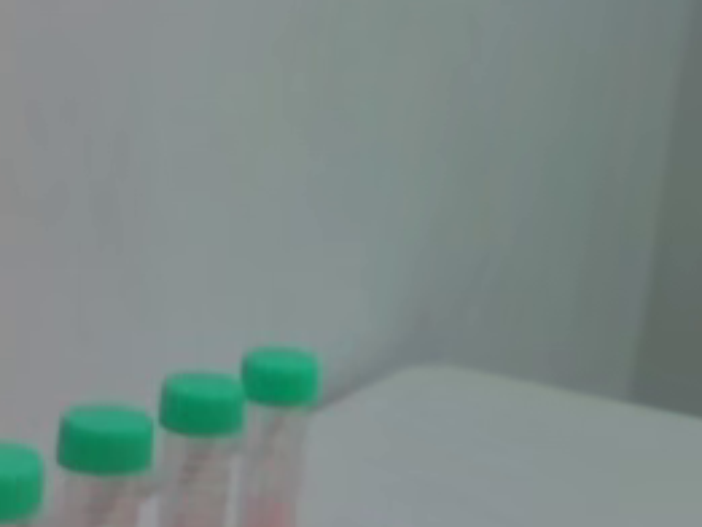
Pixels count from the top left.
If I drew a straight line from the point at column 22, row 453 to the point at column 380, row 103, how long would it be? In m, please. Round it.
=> 0.41 m
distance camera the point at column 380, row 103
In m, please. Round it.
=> 0.73 m
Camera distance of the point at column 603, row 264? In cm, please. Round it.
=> 104 cm
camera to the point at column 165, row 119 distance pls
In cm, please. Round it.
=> 59 cm
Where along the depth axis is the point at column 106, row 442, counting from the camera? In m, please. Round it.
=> 0.36 m
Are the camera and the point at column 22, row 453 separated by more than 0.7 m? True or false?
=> false
